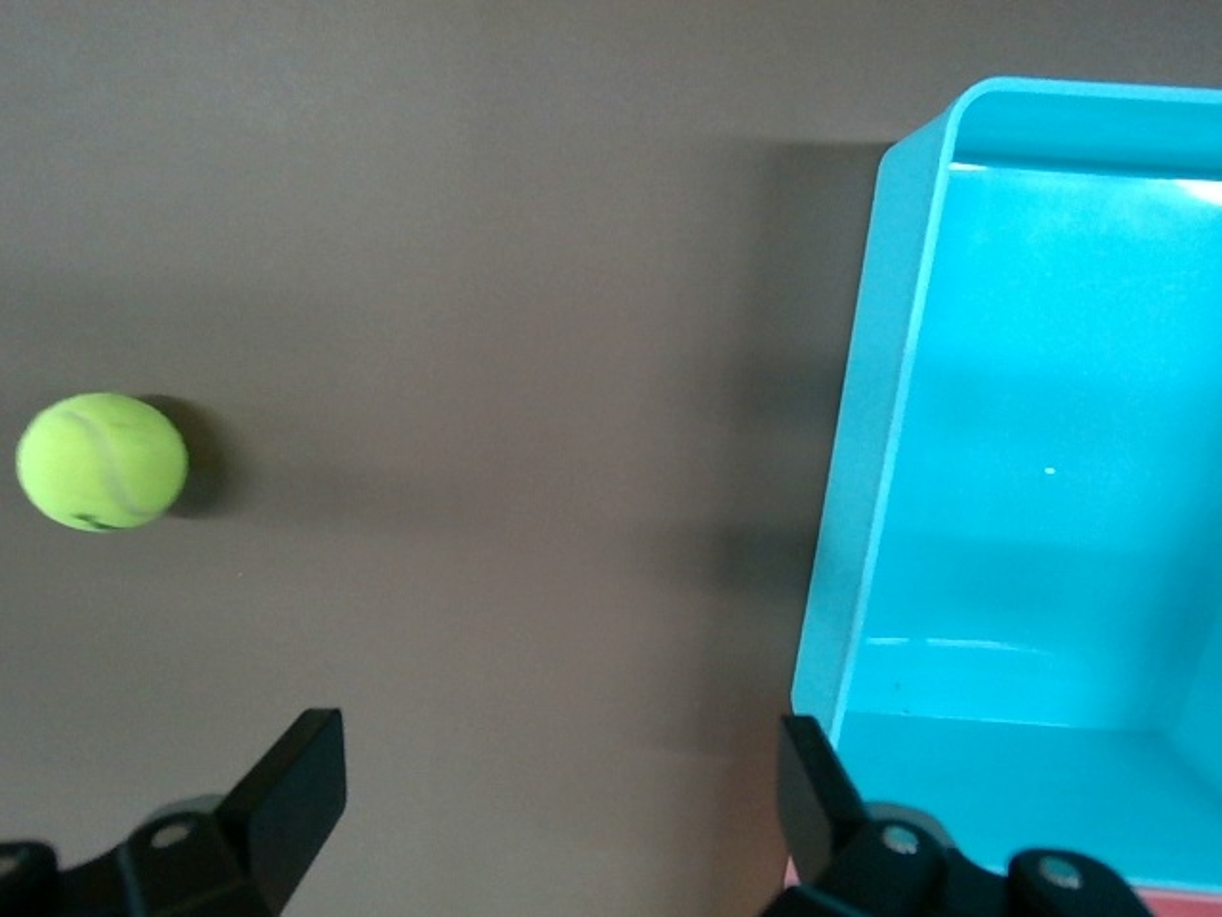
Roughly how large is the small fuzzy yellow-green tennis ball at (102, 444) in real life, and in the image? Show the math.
Actual span ≈ 6.5 cm
Edge pixels: (102, 392), (102, 532)
Span in pixels = 532 − 392 = 140 px
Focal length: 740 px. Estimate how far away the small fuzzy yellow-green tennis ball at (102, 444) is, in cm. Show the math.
Depth = focal length × actual span / span in pixels = 740 × 6.5 / 140 = 34.4 cm
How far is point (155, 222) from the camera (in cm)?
34.9
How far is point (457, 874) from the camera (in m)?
0.470
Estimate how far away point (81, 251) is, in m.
0.354
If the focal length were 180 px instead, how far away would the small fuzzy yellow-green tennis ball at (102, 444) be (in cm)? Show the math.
Depth = focal length × actual span / span in pixels = 180 × 6.5 / 140 = 8.4 cm
